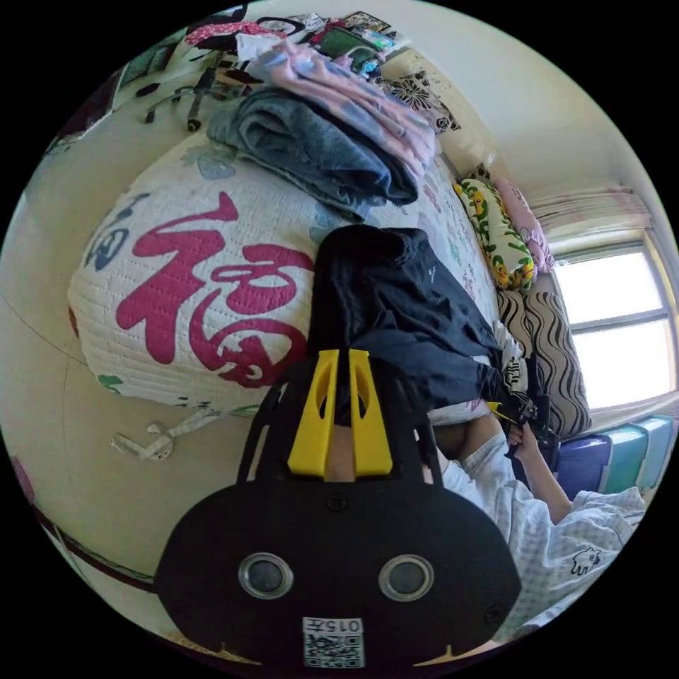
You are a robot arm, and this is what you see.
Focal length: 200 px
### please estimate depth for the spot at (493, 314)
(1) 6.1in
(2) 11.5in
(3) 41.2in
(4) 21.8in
3

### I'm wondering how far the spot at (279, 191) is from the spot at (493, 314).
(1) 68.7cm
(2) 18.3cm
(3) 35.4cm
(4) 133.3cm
4

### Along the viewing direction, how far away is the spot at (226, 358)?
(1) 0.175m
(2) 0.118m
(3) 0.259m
1

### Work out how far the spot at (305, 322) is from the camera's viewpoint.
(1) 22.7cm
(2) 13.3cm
1

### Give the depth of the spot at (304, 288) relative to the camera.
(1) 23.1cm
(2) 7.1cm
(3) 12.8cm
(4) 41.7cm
1

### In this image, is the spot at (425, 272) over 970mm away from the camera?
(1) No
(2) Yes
1

